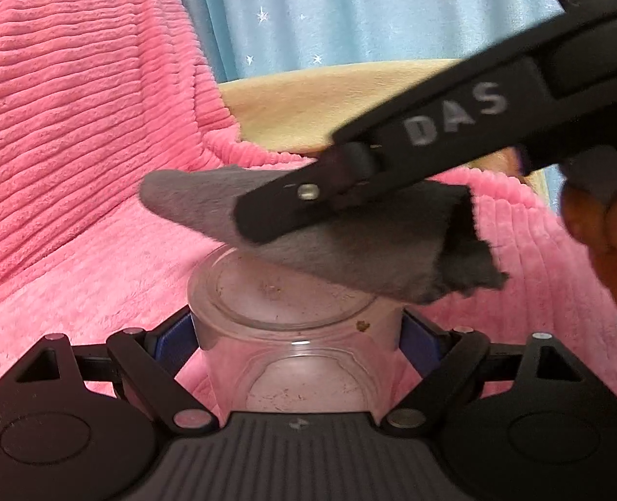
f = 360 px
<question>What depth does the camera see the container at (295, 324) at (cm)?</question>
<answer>Depth: 10.1 cm.</answer>
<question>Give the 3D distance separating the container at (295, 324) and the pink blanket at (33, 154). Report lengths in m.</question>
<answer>My estimate is 0.343 m.</answer>
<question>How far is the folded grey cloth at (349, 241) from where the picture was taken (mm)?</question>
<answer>It's 105 mm away.</answer>
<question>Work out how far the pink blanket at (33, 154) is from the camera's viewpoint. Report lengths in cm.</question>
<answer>Roughly 27.5 cm from the viewpoint.</answer>
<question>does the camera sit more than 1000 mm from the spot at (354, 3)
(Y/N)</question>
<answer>N</answer>
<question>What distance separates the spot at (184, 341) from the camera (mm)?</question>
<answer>Around 115 mm.</answer>
